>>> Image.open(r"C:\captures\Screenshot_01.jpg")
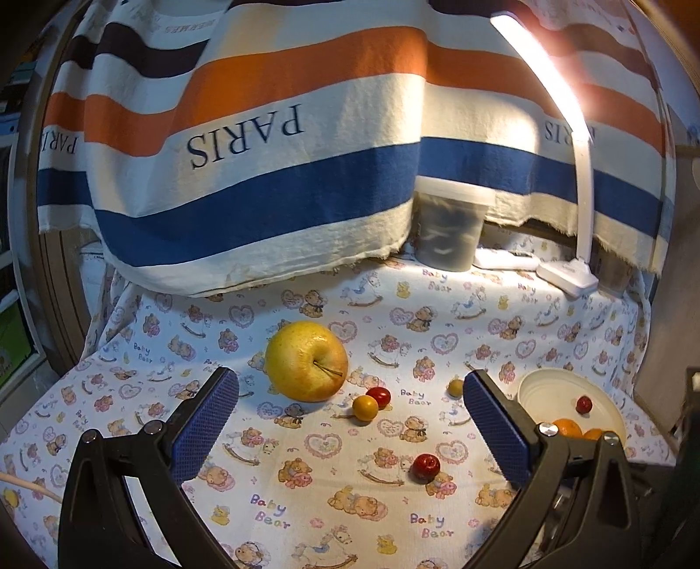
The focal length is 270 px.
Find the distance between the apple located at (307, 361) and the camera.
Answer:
0.259 meters
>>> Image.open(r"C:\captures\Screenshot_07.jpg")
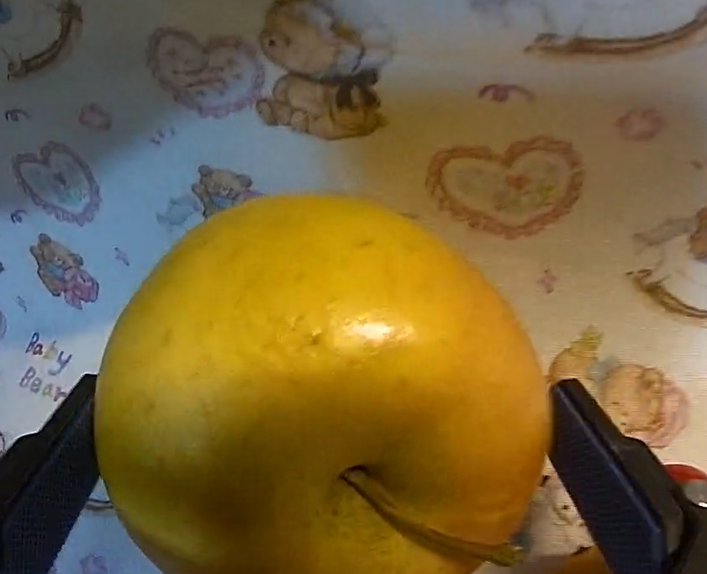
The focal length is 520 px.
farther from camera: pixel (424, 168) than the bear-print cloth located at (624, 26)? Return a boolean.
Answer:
true
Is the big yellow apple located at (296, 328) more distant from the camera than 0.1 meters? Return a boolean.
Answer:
false
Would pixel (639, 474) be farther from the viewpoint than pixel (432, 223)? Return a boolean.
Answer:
false
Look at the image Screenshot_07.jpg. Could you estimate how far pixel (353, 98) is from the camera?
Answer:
0.101 meters
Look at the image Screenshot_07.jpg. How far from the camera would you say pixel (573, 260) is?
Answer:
0.127 meters
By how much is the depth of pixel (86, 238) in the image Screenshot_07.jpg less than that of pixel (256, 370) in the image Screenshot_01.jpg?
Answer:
0.169 meters
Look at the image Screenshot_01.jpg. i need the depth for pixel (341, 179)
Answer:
0.240 meters
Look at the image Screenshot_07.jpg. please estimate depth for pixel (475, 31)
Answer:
0.081 meters
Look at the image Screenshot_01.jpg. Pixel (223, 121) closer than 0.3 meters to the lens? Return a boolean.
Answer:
true
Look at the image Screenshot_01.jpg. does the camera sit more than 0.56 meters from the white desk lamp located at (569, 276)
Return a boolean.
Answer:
false
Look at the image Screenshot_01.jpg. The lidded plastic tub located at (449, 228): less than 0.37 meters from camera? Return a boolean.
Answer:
true
